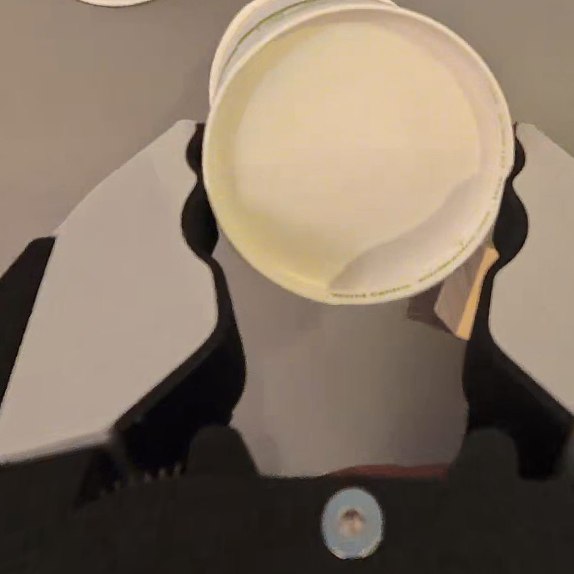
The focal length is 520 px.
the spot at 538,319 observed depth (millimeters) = 73
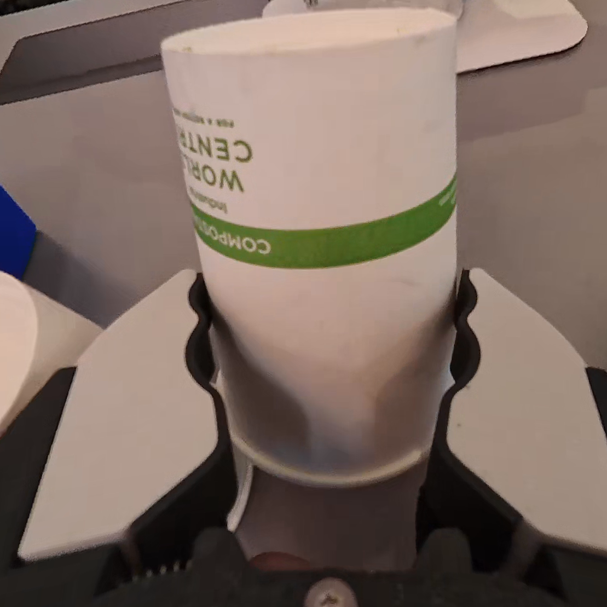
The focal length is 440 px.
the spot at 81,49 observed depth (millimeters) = 423
